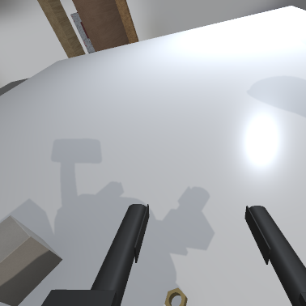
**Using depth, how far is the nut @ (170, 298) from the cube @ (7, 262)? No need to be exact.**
roughly 12 centimeters

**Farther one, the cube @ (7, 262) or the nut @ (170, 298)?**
The cube, it's more distant.

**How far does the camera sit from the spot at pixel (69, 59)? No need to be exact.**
Looks like 103 centimeters.

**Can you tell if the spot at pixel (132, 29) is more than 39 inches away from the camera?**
Yes

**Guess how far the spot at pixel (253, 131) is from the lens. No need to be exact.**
Roughly 25 centimeters from the viewpoint.

